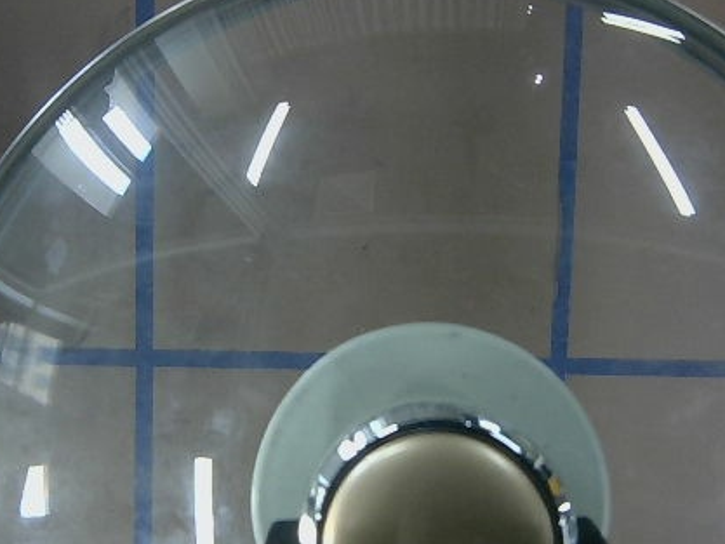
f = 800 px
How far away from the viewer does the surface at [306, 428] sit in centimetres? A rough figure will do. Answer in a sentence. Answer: The depth is 16 cm.
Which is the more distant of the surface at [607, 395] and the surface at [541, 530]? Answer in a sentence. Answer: That's the surface at [607, 395].
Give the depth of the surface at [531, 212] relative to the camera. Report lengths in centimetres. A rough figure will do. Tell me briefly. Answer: Somewhere near 44 cm.
